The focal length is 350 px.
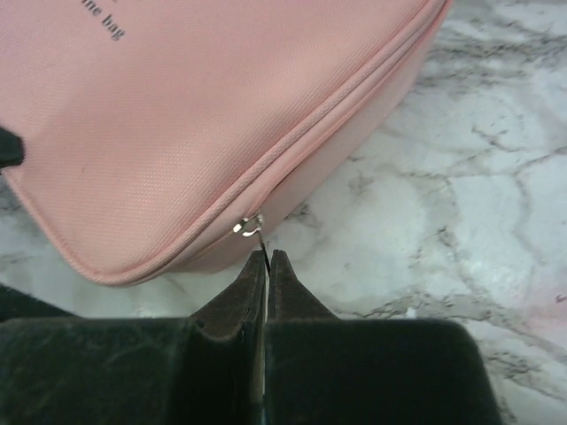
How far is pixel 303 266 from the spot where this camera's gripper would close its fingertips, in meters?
0.07

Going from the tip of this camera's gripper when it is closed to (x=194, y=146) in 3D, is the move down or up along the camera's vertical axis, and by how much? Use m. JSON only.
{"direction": "up", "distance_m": 0.047}

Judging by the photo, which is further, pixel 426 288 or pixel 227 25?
pixel 426 288

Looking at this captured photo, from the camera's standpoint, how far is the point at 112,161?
148 millimetres

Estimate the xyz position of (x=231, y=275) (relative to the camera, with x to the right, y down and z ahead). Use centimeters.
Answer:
(-3.5, 4.0, 22.5)

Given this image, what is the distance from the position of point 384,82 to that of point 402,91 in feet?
0.25

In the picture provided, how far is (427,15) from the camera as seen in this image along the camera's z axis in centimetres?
14.5

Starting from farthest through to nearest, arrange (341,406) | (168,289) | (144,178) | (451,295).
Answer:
1. (168,289)
2. (451,295)
3. (144,178)
4. (341,406)

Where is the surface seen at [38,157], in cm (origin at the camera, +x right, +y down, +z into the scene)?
(-11.4, -2.6, 15.8)

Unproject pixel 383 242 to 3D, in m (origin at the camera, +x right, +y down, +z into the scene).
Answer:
(0.060, 0.017, 0.215)

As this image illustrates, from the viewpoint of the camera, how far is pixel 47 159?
0.514ft

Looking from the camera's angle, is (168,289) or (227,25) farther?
(168,289)

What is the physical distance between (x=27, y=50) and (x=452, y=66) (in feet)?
0.82

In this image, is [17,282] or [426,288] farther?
[17,282]

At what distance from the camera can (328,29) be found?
14.4 cm

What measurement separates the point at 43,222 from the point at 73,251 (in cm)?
2.2

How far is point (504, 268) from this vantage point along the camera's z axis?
20.1 centimetres

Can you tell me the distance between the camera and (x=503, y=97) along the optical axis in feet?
0.73

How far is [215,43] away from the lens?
15.1 cm

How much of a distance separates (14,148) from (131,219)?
0.07m

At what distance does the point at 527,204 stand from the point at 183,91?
20.4cm

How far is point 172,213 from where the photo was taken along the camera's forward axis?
0.448ft

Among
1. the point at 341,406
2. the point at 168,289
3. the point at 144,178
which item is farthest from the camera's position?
the point at 168,289

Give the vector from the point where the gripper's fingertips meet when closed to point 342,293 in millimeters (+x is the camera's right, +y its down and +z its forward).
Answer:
(40, 29, 63)

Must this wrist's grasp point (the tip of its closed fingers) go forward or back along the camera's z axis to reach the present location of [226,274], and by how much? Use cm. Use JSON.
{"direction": "forward", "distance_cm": 7.6}

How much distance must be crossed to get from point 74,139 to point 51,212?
34 millimetres

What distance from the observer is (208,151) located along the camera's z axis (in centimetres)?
13.8
